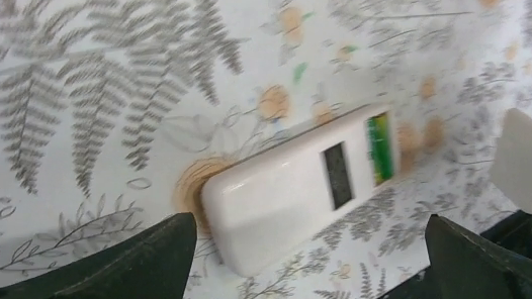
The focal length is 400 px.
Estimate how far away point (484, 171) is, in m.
0.380
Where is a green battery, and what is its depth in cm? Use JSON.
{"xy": [377, 124], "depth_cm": 24.1}
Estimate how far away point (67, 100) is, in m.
0.146
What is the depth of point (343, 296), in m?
0.273
